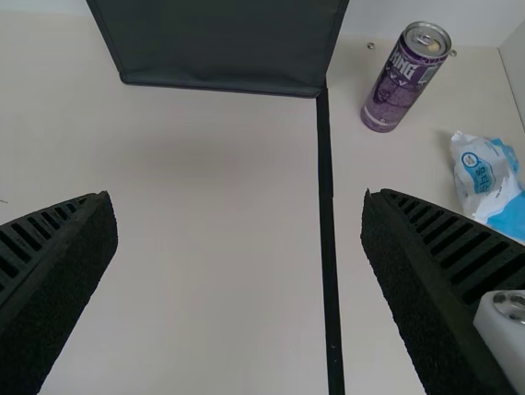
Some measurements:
Input: If the gripper is at the image centre, which way, right or left, must it move in the image to reach the blue-white package?
Output: right
Input: If this image were projected onto a see-through screen, is the blue-white package on the left or right for viewers behind the screen?
Output: left
